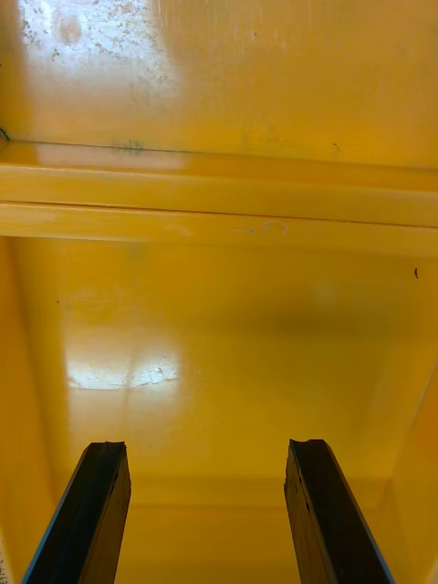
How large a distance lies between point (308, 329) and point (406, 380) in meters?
0.094

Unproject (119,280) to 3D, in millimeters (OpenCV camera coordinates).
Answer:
(-60, -2, 235)

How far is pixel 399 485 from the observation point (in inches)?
12.13

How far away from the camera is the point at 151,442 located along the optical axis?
0.294 meters

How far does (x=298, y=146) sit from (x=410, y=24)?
0.078 m

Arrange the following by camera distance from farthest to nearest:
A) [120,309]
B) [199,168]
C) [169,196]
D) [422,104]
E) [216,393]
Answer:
[216,393] → [120,309] → [422,104] → [199,168] → [169,196]

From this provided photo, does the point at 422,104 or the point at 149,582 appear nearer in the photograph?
the point at 422,104

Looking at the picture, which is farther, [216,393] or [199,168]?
[216,393]

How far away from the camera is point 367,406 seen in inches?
11.14

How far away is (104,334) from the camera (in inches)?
9.91

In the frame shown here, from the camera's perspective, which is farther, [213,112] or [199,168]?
[213,112]

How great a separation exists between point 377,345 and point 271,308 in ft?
0.281

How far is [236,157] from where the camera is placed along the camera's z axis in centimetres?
20.4

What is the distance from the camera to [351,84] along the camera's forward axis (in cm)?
19.2

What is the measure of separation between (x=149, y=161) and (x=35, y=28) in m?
0.087

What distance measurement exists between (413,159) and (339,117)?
0.170 ft

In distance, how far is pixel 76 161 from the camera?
0.173m

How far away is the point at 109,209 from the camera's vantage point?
0.154 metres

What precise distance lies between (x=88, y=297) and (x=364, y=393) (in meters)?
0.218

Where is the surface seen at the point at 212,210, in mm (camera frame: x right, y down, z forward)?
(1, -31, 154)

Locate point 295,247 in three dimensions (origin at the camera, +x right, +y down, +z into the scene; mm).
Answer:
(38, -16, 160)

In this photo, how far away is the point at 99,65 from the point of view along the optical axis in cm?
18.7

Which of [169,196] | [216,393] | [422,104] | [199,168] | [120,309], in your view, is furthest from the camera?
[216,393]
